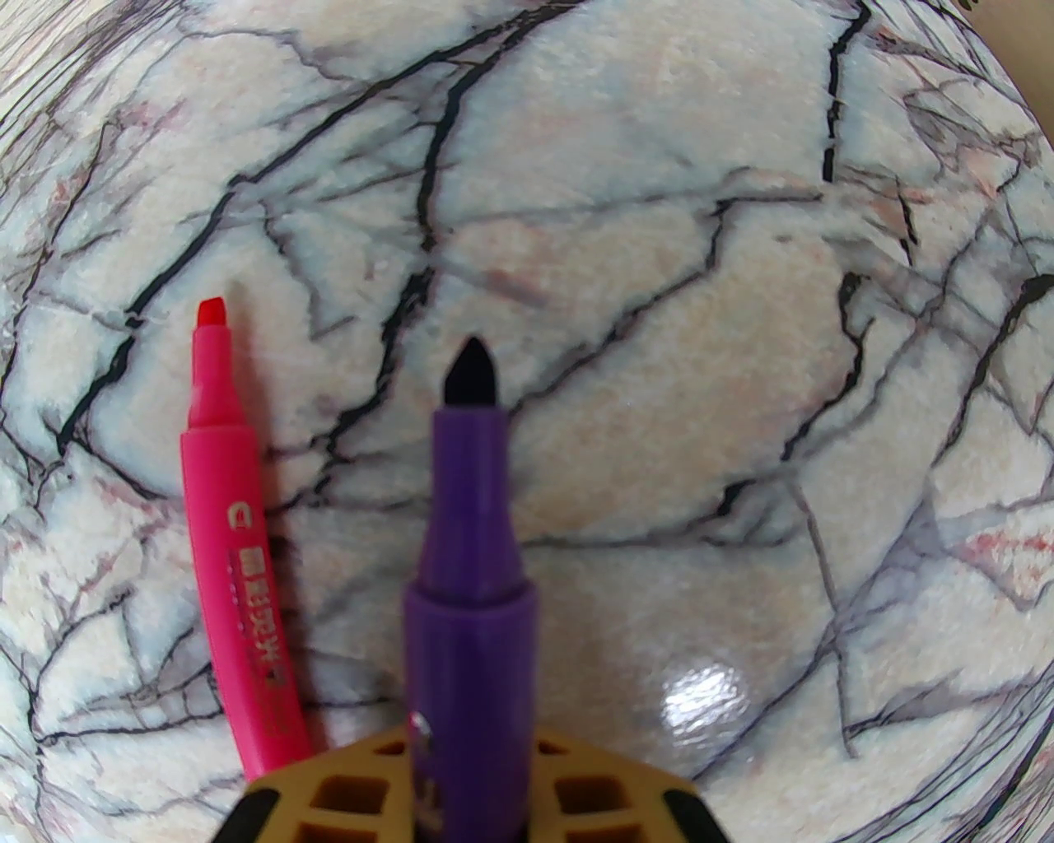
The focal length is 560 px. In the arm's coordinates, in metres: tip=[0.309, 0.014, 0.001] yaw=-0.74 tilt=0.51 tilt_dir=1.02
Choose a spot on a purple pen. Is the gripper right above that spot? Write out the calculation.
Purple pen: pixel (465, 576)
Going straight down, the gripper lands at: (486, 701)
Gap right in the picture: about 0.001 m
Gap up in the picture: about 0.033 m
Picture right, in the arm's axes = (cos(yaw), sin(yaw)) = (cos(-0.74), sin(-0.74)) = (0.738, -0.674)
Picture up, in the arm's axes = (-sin(yaw), cos(yaw)) = (0.674, 0.738)
Move = gap right * picture right + gap up * picture up = 0.001 * (0.738, -0.674) + 0.033 * (0.674, 0.738) = (0.023, 0.024) m
New position = tip + move = (0.309, 0.014) + (0.023, 0.024) = (0.332, 0.038) m
Distance to move = sqrt(0.023^2 + 0.024^2) = 0.033 m
Lined up (within 0.02 m)? 0.033 >= 0.02, so no
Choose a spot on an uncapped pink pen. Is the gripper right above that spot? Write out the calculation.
Uncapped pink pen: pixel (239, 543)
Going straight down, the gripper lands at: (486, 701)
Gap right in the picture: about -0.043 m
Gap up in the picture: about 0.029 m
Picture right, in the arm's axes = (cos(yaw), sin(yaw)) = (cos(-0.74), sin(-0.74)) = (0.738, -0.674)
Picture up, in the arm's axes = (-sin(yaw), cos(yaw)) = (0.674, 0.738)
Move = gap right * picture right + gap up * picture up = -0.043 * (0.738, -0.674) + 0.029 * (0.674, 0.738) = (-0.012, 0.050) m
New position = tip + move = (0.309, 0.014) + (-0.012, 0.050) = (0.297, 0.064) m
Distance to move = sqrt((-0.012)^2 + 0.050^2) = 0.051 m
Lined up (within 0.02 m)? 0.051 >= 0.02, so no
